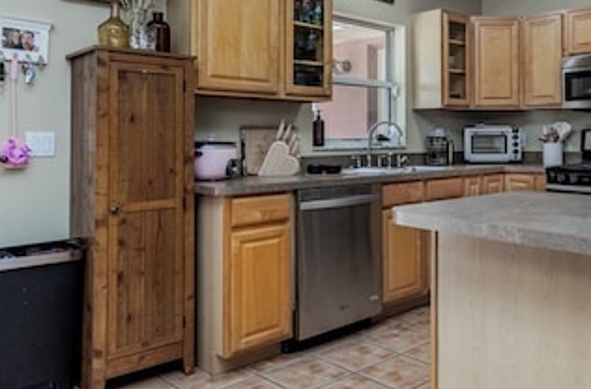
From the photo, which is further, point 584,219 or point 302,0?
point 302,0

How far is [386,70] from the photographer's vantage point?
442 centimetres

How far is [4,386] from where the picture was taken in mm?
2674

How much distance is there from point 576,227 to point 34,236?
257cm

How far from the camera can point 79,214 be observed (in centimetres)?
290

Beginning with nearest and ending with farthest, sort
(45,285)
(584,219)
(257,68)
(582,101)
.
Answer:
(584,219)
(45,285)
(257,68)
(582,101)

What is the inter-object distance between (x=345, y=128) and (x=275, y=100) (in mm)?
925

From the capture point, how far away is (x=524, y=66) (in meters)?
4.31

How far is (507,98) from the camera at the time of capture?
4358mm

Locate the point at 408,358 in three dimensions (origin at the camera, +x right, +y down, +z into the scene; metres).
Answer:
(0.64, 0.89, 3.00)

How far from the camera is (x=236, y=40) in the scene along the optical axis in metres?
3.10

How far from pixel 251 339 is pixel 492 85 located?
9.52 feet

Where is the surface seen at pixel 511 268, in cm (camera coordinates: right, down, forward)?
(63, 22, 150)

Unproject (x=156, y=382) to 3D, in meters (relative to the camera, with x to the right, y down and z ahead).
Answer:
(-0.63, 0.90, 2.94)

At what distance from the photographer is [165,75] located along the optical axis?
2.81 m

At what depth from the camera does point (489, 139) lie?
4490 millimetres

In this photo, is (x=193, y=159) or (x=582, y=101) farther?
(x=582, y=101)

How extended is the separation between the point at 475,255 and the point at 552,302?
269mm

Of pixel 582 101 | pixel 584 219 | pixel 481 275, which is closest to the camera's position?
pixel 584 219

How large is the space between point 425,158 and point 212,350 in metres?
2.48

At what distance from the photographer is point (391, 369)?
287 centimetres

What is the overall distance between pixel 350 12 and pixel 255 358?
8.30 ft

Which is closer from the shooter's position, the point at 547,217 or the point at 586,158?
the point at 547,217
